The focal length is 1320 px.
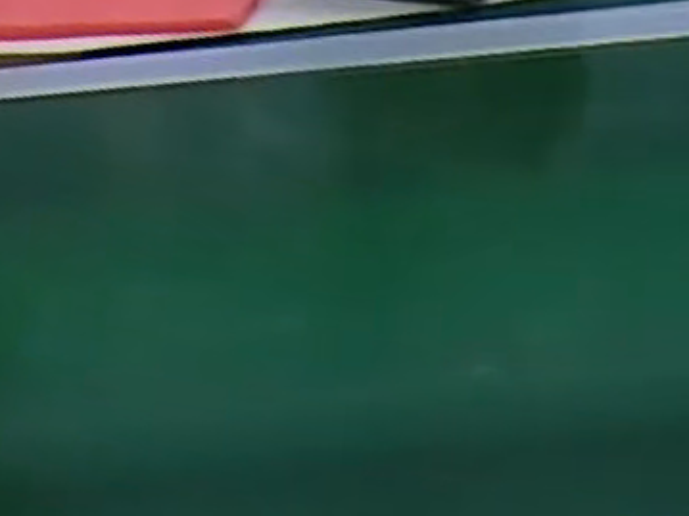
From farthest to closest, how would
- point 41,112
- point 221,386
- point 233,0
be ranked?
1. point 221,386
2. point 41,112
3. point 233,0

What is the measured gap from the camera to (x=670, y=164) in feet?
4.230

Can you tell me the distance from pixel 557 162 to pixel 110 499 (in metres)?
0.571

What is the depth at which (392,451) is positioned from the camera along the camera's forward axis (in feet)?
4.612

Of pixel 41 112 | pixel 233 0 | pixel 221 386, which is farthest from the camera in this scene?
pixel 221 386

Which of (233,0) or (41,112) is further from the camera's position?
(41,112)

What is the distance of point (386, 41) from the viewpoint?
79.8cm

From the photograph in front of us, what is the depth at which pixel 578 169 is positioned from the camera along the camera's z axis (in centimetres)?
130.6

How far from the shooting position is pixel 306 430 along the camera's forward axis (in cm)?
140.8

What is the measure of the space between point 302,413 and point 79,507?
9.45 inches

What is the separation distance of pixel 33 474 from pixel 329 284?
1.136ft

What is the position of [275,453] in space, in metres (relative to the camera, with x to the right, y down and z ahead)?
(-0.070, 0.203, 1.417)

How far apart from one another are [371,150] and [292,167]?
0.081 m

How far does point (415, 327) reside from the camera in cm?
138.4

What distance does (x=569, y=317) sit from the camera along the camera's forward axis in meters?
1.349

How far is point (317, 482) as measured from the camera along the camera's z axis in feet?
4.625

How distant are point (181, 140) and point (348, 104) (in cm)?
16.8

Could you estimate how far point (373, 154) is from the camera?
133.4 cm

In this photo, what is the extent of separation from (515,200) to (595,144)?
0.329 feet

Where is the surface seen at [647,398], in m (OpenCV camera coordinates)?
(0.310, 0.143, 1.336)

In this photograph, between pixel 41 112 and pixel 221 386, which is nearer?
pixel 41 112

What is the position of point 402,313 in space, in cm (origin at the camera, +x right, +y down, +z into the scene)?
(6.1, 5.7, 138.3)

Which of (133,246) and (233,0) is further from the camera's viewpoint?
(133,246)
